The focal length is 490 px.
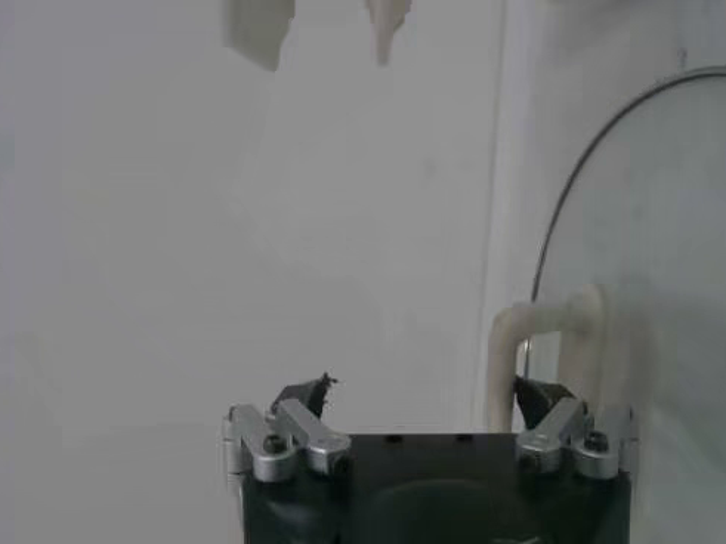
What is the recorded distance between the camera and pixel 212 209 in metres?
0.48

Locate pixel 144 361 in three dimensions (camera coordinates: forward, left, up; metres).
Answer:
(0.494, 0.215, -0.088)

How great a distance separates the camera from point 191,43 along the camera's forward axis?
45.9cm

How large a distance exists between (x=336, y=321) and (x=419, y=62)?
27.6 centimetres

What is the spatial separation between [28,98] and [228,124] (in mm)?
169

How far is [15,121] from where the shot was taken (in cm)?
44.6

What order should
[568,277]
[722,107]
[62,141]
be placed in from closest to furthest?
1. [722,107]
2. [568,277]
3. [62,141]

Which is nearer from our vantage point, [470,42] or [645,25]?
[645,25]

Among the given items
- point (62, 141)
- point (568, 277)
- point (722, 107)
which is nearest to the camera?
point (722, 107)

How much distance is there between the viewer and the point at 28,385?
48.2 centimetres

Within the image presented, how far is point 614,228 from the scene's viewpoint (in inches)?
9.68

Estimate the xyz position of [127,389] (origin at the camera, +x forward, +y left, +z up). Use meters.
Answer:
(0.495, 0.232, -0.116)

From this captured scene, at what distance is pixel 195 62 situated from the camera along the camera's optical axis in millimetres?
462

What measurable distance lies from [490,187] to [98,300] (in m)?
0.40

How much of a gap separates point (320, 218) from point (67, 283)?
0.796ft

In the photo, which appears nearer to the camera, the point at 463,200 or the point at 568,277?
the point at 568,277

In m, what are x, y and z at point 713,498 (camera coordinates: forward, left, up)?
(0.165, -0.127, -0.082)

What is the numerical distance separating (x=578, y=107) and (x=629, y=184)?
83 mm

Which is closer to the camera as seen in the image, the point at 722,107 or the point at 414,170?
the point at 722,107

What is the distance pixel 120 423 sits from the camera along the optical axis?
49.9 centimetres

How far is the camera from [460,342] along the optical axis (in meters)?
0.54

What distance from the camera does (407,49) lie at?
0.48m

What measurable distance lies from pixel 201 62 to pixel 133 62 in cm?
5.9
